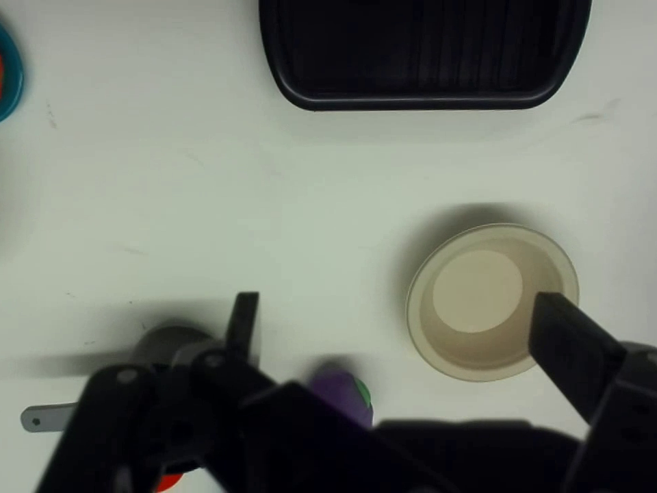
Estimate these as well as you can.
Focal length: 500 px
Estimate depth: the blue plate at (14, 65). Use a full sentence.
Along the camera's viewing axis, the blue plate at (14, 65) is 0.393 m out.

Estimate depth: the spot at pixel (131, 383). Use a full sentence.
Along the camera's viewing axis, the spot at pixel (131, 383) is 0.103 m out.

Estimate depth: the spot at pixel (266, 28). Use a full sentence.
Along the camera's viewing axis, the spot at pixel (266, 28) is 0.396 m out.

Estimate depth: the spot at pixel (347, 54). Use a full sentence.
Along the camera's viewing axis, the spot at pixel (347, 54) is 0.424 m out.

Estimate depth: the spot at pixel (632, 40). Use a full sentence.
Along the camera's viewing axis, the spot at pixel (632, 40) is 0.450 m out.

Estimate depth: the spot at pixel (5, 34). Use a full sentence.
Along the camera's viewing axis, the spot at pixel (5, 34) is 0.389 m out.

